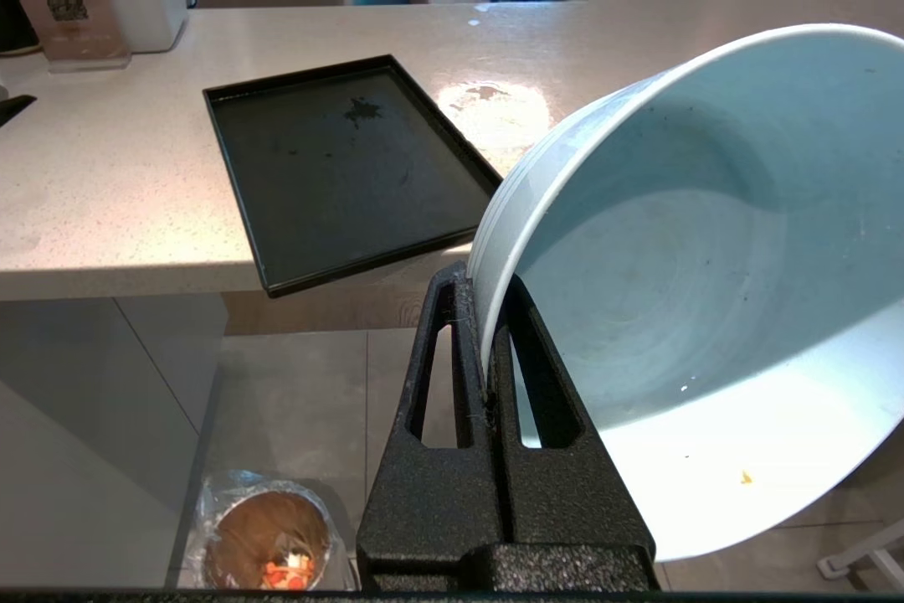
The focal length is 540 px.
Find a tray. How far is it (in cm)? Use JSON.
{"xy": [362, 181], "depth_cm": 54.2}
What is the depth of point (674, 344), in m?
0.214
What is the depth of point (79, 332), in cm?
75.3
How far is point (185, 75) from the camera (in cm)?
71.1
